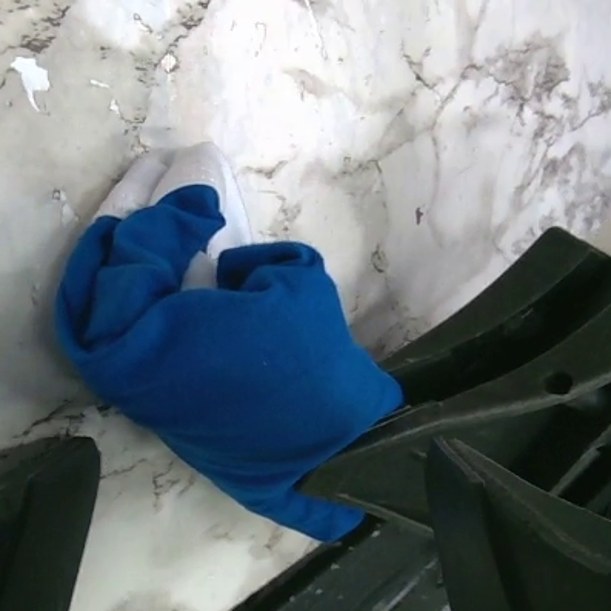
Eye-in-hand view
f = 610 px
Work out how far the gripper fingertips are from the blue cloth at [248, 376]. (in m)
0.024 meters

